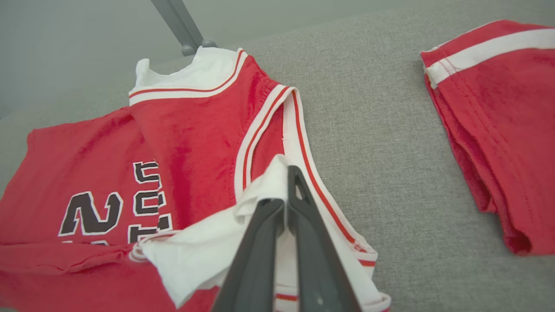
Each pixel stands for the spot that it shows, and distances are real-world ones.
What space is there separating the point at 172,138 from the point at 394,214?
0.197 meters

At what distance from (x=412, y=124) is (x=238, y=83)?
17.1cm

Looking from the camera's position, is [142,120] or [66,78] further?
[66,78]

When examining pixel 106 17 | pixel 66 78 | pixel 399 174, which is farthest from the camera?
pixel 66 78

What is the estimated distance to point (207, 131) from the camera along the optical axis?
21.5 cm

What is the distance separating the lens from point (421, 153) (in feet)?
0.543

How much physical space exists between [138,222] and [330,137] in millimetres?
185

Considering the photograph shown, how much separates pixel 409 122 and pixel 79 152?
0.359 m

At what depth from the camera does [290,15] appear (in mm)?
532

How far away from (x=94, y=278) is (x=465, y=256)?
0.272 meters

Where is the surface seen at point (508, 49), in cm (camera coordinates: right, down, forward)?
(17.6, -8.0, 15.3)

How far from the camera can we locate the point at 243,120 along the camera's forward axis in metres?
0.210

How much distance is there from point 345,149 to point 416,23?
7.79 inches

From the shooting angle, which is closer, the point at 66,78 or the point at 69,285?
the point at 69,285

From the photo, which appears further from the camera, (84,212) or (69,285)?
(84,212)

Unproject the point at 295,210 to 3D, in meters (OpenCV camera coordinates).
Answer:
(0.007, 0.020, 0.076)

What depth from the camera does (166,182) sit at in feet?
0.587

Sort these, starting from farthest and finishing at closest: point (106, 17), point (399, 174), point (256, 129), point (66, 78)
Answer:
point (66, 78)
point (106, 17)
point (256, 129)
point (399, 174)

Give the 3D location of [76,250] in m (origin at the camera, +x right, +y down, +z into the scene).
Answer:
(-0.160, 0.076, 0.165)

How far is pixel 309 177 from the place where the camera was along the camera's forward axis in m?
0.171

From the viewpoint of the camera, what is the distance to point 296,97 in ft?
0.666

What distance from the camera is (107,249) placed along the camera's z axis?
0.537ft

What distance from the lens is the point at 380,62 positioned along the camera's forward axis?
22.1 cm
